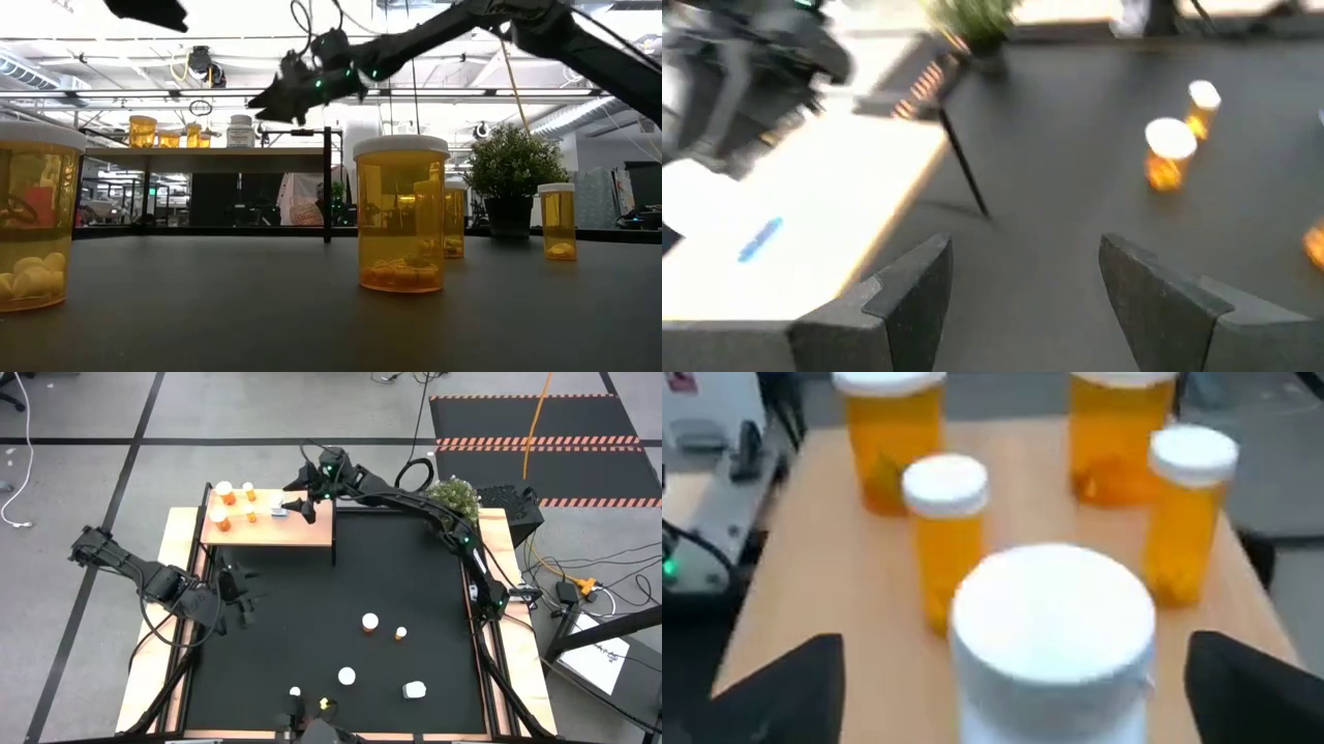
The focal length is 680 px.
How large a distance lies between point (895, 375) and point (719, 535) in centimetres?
28.4

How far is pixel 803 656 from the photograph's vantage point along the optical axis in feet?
0.304

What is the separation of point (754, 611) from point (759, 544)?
0.252 meters

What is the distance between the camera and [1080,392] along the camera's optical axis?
0.871 ft

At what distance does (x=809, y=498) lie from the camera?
303mm

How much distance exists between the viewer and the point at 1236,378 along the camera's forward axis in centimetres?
261.8

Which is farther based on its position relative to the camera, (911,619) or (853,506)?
(853,506)

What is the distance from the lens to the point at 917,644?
23.2cm

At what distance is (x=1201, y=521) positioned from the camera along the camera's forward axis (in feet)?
0.732

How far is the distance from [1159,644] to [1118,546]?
0.051m

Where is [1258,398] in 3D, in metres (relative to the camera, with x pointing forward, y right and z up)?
(2.493, 0.958, 0.581)

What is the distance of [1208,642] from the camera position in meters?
0.103

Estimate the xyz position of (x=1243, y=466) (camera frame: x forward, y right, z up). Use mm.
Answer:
(2148, 778, 285)

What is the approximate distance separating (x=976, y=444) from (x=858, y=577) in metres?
0.104

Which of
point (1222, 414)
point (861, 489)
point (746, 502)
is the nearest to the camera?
point (861, 489)

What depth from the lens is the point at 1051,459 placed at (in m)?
0.318

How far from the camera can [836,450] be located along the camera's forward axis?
0.334 metres

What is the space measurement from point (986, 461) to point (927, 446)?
4.7 cm

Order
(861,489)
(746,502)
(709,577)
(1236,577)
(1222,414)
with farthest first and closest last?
(1222,414) > (746,502) > (709,577) > (861,489) > (1236,577)

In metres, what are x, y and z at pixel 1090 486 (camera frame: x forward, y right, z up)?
(0.288, 0.041, 0.031)

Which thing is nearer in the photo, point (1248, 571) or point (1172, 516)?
point (1172, 516)

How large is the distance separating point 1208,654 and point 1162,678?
12.4 centimetres

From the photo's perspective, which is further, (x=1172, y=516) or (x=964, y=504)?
(x=1172, y=516)
